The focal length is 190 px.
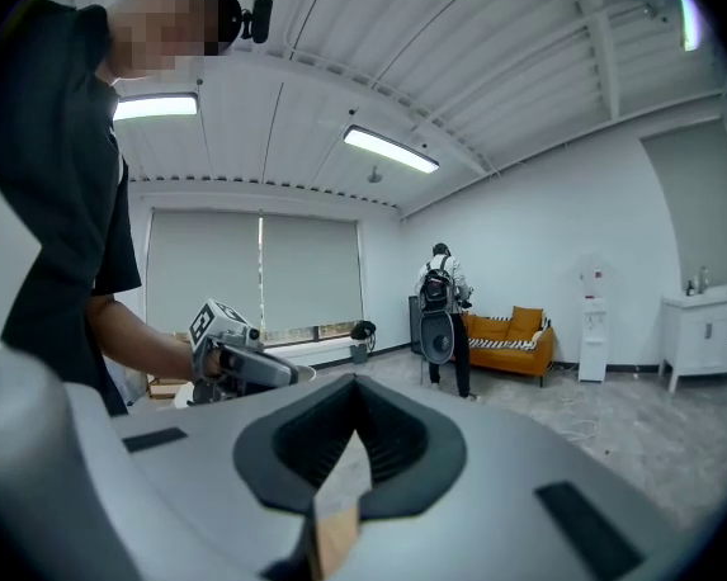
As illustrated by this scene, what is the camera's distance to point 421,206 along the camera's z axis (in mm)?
3325

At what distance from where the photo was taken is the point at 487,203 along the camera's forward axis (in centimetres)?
243.4

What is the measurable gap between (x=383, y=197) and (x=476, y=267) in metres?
2.046

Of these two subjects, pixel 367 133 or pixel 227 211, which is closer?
pixel 367 133

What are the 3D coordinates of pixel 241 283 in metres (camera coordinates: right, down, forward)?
(-1.812, -0.096, 2.562)

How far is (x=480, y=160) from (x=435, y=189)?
3.150 ft

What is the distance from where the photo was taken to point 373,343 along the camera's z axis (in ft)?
11.067

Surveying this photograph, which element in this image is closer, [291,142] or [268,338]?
[291,142]

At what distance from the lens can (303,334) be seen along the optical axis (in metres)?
3.113

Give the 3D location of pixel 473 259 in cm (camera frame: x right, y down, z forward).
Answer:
(172.5, -47.7, 273.1)

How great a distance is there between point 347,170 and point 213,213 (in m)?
2.127

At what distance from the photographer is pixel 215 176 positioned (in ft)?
6.655

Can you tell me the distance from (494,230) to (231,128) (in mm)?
3520

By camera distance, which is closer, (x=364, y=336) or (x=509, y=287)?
(x=509, y=287)

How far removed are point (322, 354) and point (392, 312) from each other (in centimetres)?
154.7

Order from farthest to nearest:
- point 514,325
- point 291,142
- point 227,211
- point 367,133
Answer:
point 227,211 > point 514,325 > point 291,142 > point 367,133

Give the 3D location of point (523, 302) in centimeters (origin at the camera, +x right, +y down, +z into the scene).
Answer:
(213.1, 17.4, 213.0)

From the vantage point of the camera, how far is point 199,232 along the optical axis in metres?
2.246

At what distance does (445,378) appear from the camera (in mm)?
2191

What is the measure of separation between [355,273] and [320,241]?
0.868 meters

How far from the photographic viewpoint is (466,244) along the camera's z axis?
2820mm

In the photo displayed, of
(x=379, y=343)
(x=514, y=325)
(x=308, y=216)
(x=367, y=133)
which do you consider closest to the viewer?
(x=367, y=133)

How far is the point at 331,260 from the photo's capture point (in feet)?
10.833
